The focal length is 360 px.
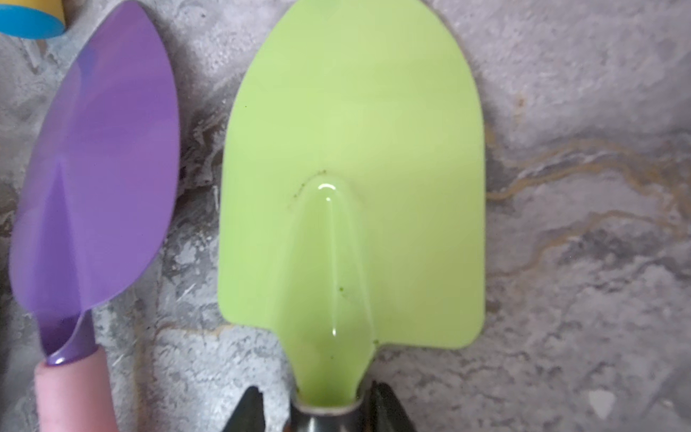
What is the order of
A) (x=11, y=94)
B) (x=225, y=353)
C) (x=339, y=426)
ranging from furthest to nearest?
(x=11, y=94) > (x=225, y=353) > (x=339, y=426)

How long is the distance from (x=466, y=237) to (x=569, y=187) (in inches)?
1.08

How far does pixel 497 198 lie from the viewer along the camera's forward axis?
93mm

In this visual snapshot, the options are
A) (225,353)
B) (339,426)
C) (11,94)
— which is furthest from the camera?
(11,94)

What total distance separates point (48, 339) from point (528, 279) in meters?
0.131

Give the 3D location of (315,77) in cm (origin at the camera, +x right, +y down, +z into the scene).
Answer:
(-0.9, -3.5, 9.5)

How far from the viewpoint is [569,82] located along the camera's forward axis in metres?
0.089

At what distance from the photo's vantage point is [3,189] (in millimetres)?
141

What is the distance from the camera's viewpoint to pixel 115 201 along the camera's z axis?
98 mm

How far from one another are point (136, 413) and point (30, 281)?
0.179ft

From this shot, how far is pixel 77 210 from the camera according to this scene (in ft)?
0.324

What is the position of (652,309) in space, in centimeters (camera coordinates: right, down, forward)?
(6.8, 1.9, 8.5)

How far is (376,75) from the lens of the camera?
0.300 ft

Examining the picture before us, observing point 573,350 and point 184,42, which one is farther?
point 184,42

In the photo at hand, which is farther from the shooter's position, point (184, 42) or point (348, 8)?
point (184, 42)

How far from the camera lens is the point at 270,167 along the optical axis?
0.095 metres

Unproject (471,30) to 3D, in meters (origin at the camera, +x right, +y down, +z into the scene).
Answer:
(0.032, -0.045, 0.094)

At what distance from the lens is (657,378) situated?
3.34 inches

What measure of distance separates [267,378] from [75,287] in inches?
2.38

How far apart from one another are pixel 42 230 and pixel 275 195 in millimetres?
74

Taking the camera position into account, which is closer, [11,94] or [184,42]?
[184,42]

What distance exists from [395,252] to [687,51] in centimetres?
7.6

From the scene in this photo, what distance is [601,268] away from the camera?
0.286 feet
